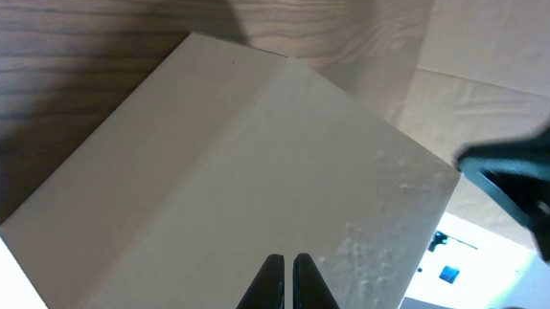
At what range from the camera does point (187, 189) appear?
16.7cm

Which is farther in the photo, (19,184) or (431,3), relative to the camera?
(431,3)

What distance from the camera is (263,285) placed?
71 millimetres

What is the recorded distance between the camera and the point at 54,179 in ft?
0.686

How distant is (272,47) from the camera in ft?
1.163

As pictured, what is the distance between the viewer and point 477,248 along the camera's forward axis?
1602 mm

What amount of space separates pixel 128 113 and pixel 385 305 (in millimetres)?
209

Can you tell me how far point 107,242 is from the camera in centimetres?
16.2

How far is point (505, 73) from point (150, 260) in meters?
0.907

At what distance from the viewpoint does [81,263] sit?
0.160m

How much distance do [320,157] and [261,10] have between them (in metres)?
0.203

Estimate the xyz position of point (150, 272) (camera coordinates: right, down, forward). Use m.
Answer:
(-0.062, 0.059, 0.155)

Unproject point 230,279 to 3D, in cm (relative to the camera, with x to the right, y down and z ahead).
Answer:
(-2.3, 6.5, 16.1)

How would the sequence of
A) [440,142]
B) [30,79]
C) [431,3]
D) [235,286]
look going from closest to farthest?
1. [235,286]
2. [30,79]
3. [431,3]
4. [440,142]

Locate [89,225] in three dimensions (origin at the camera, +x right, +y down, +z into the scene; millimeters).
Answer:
(-103, 39, 174)

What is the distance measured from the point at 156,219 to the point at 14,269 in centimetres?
13.4

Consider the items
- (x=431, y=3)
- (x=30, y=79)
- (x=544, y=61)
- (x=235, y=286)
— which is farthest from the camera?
(x=431, y=3)

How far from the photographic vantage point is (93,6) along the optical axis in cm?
19.9

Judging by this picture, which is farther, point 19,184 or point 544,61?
point 544,61

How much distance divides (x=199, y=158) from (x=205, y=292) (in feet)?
0.231

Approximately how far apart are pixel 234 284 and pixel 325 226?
0.193 feet

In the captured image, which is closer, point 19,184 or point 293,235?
point 293,235

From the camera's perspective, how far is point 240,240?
0.549 feet
